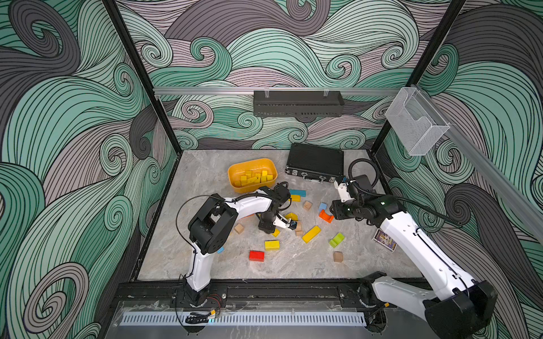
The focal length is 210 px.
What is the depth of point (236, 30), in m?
0.80
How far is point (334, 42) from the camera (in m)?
0.83
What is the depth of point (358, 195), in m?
0.60
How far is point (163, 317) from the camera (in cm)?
71.2
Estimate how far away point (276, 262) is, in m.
0.83
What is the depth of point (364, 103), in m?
1.04
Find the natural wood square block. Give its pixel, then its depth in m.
(307, 205), 0.973 m
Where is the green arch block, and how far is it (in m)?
(339, 238), 0.876 m
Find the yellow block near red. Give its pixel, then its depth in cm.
(269, 245), 84.0 cm
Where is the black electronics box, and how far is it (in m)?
(305, 161), 1.121 m
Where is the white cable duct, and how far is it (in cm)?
(339, 318), 71.4 cm
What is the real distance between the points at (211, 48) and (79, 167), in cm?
63.2
